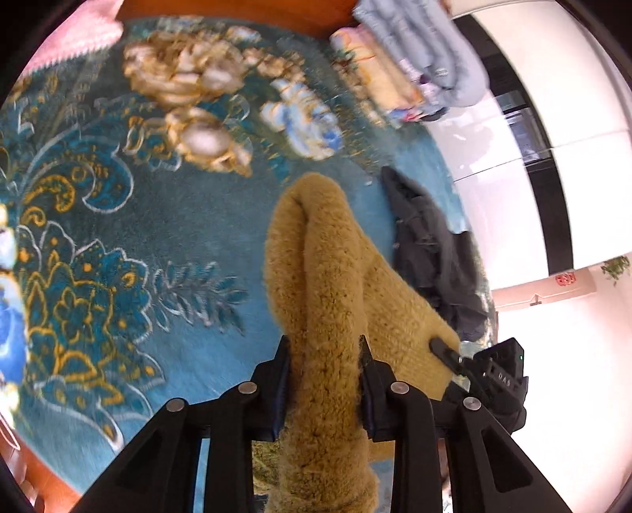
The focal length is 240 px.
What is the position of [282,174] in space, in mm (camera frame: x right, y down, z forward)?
(-49, -142, 312)

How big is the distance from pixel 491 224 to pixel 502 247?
0.681 feet

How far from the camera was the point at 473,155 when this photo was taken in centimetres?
119.7

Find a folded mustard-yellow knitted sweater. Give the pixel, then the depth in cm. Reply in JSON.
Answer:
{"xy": [327, 284], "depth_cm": 10.6}

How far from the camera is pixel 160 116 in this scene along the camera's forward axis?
0.634 feet

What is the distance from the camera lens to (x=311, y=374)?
90mm

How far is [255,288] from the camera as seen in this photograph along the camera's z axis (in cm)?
24.8

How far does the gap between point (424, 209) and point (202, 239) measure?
42.9 centimetres

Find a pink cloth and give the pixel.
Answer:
[75,35]

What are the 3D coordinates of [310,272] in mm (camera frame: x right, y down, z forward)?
(-4, -2, 110)

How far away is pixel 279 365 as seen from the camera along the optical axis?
0.092 m

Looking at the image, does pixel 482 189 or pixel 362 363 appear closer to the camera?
pixel 362 363

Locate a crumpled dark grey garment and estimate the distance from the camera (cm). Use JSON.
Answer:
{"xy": [430, 252], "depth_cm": 45.4}

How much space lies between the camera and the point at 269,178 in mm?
294

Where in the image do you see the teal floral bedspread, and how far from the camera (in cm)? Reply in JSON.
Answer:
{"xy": [138, 220], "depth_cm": 17.3}

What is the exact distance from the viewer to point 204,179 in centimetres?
23.0

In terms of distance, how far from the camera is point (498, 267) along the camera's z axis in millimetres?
1526

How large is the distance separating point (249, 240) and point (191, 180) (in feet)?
0.311

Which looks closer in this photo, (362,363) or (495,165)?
(362,363)

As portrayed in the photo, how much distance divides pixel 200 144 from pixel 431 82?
0.618m

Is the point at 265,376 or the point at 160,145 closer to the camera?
the point at 265,376
